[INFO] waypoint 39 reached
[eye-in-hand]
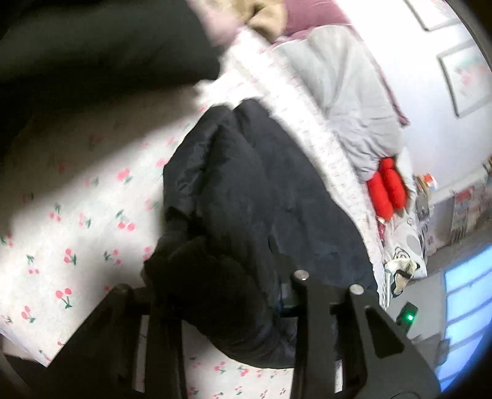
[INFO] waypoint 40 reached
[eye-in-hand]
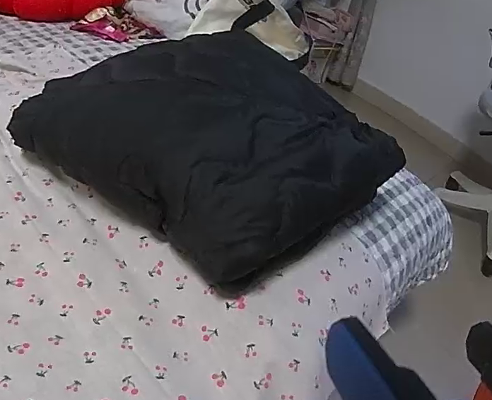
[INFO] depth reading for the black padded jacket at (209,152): 35 centimetres
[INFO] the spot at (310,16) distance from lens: 228 centimetres
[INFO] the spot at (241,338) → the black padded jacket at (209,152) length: 15 centimetres
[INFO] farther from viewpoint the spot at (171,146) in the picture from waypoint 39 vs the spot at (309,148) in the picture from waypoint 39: the spot at (309,148) in the picture from waypoint 39
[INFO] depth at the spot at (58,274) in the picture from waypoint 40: 34 centimetres
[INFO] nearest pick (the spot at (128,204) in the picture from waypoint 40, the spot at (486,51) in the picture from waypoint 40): the spot at (128,204) in the picture from waypoint 40
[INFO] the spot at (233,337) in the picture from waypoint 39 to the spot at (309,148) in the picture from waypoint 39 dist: 48 centimetres
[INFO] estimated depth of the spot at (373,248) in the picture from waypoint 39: 56 centimetres
